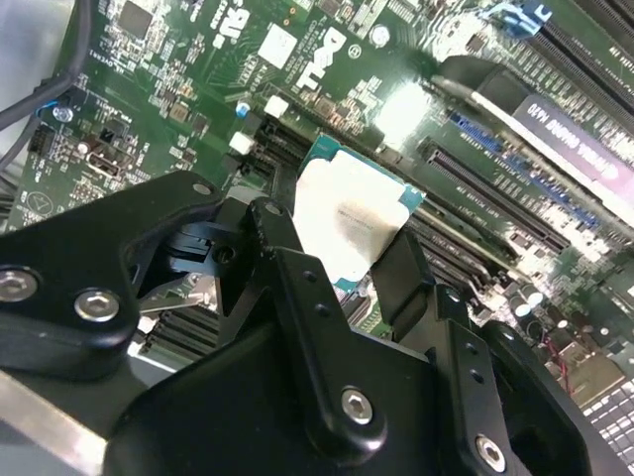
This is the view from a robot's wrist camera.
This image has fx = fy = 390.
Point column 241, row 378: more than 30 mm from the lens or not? yes
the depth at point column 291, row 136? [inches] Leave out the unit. 6.9
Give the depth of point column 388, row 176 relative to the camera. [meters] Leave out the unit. 0.138
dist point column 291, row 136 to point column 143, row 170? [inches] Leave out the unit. 2.9
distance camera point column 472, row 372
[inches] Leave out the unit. 3.4
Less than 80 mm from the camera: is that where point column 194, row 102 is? no
